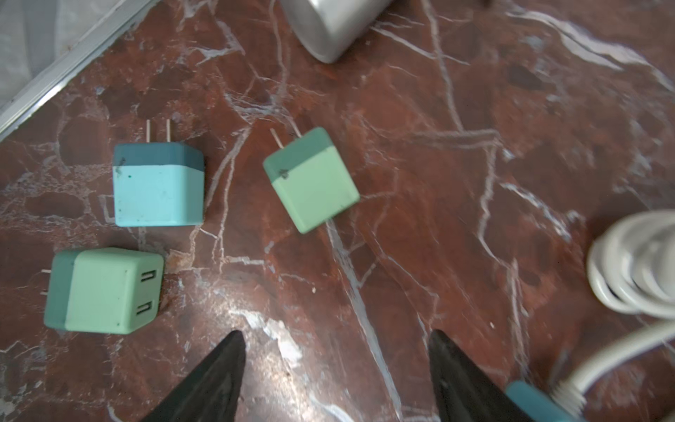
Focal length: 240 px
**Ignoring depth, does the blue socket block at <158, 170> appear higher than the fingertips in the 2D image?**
yes

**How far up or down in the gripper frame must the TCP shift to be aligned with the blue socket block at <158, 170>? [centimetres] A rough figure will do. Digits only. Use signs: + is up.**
5

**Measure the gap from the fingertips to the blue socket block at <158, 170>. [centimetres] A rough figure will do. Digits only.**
13

